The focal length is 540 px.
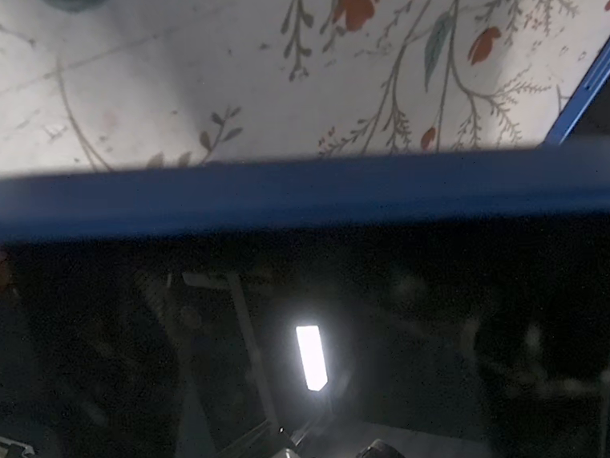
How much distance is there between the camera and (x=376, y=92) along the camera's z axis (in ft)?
0.499

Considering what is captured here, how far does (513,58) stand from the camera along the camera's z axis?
17.4 cm

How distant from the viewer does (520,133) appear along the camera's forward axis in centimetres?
21.0

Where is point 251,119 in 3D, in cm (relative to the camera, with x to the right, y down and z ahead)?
(-1.3, -2.4, 13.5)

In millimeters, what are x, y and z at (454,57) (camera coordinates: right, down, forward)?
(44, -46, 159)

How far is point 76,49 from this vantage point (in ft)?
0.340

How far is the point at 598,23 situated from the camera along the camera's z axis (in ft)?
0.611

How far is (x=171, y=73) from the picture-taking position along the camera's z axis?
0.383 feet

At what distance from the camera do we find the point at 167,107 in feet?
0.399

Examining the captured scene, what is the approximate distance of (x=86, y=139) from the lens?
117 mm

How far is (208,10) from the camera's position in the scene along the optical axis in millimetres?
111
